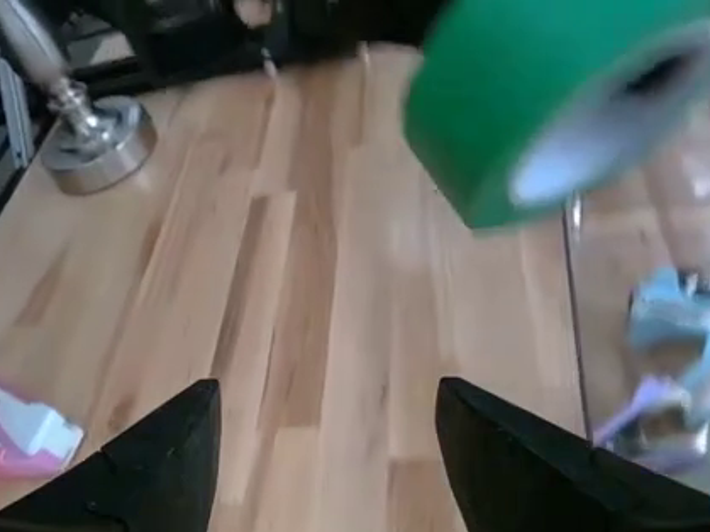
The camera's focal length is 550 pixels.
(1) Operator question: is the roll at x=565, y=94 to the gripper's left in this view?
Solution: no
